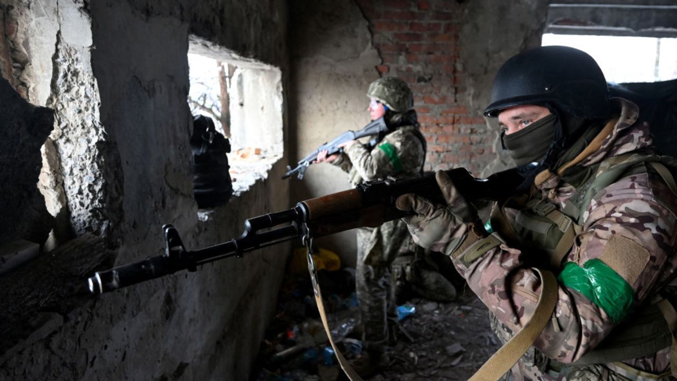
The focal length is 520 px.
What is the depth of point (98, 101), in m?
0.900
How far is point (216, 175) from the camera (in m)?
1.453
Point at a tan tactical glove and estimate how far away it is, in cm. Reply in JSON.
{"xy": [442, 219], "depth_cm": 105.3}
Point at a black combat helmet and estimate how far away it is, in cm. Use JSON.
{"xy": [551, 82], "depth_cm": 106.8}
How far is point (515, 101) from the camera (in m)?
1.082
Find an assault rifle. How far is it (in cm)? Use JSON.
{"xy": [309, 222], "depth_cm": 98.5}
